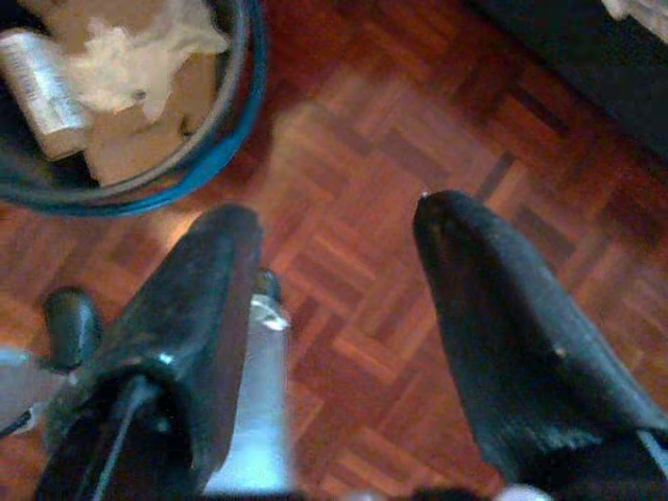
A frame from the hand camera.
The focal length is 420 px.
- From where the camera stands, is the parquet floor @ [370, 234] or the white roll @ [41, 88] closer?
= white roll
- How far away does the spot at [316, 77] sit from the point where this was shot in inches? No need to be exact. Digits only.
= 25
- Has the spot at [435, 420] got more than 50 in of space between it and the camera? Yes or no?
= No.
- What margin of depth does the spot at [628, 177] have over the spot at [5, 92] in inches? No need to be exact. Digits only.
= 10
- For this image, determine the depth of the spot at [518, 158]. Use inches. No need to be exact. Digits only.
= 27
